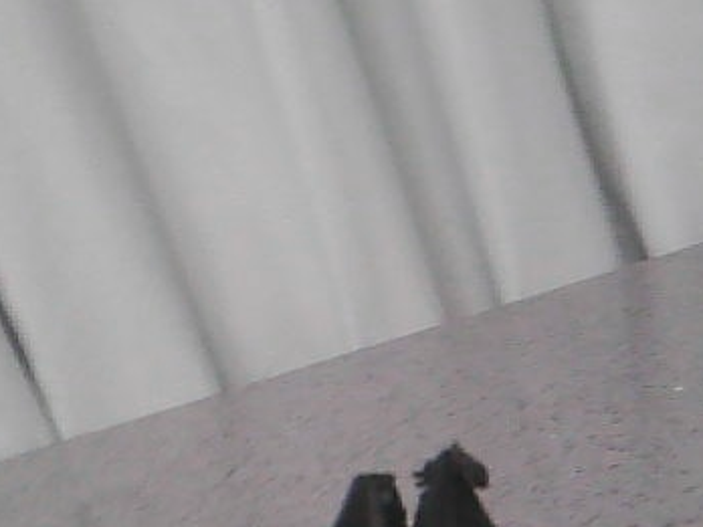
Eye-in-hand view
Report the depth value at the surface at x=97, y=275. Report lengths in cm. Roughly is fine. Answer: Roughly 62cm.
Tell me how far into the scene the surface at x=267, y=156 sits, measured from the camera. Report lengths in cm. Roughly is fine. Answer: Roughly 64cm.
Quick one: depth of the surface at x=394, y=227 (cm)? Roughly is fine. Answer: Roughly 65cm.
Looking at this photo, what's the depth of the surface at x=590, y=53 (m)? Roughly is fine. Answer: Roughly 0.67m.
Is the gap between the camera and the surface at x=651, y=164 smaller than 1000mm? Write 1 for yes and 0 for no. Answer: 1
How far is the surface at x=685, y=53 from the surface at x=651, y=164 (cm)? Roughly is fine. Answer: Roughly 8cm.
